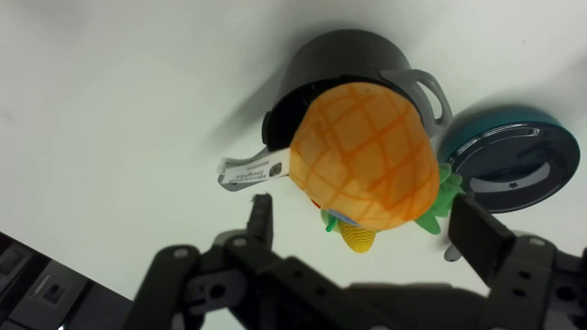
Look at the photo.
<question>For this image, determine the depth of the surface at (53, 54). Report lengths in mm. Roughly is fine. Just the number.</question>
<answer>328</answer>
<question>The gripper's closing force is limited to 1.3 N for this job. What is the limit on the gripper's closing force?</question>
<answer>The closing force is limited to 1.3 N.</answer>
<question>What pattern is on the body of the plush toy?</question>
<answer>It has a criss-cross pattern of darker orange lines.</answer>
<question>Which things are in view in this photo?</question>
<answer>A plush pineapple with a white tag, a dark grey pot, a round dark lid-like object with a teal rim, a small yellow toy and black gripper fingers are in view on a white surface.</answer>
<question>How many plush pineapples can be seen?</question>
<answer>Just one</answer>
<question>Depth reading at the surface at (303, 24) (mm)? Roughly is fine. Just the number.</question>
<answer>280</answer>
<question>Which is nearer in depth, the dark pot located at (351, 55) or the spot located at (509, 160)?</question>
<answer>dark pot</answer>
